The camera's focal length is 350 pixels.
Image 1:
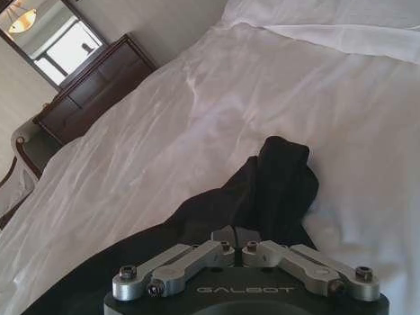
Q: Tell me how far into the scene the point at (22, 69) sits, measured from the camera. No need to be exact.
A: 3.5 m
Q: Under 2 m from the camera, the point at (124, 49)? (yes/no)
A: no
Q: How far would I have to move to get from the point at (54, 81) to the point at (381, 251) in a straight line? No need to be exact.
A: 3.8 m
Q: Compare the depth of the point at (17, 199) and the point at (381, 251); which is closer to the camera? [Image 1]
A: the point at (381, 251)
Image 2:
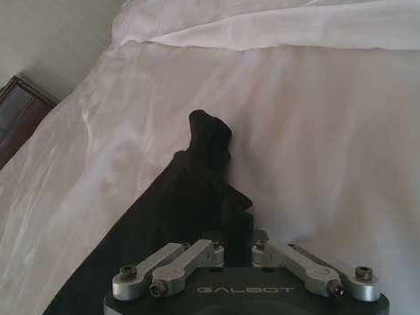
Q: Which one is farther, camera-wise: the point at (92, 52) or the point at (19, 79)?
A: the point at (92, 52)
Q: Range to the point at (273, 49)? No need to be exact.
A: 0.3 m
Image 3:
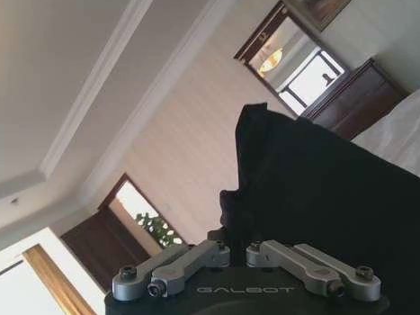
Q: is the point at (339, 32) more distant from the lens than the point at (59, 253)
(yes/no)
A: no
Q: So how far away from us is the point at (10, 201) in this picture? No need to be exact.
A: 4.0 m
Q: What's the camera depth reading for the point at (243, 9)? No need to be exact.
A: 3.6 m
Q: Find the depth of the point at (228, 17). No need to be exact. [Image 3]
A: 3.7 m
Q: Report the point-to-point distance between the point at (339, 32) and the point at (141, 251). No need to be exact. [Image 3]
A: 3.9 m
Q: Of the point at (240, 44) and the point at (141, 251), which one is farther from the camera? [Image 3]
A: the point at (141, 251)
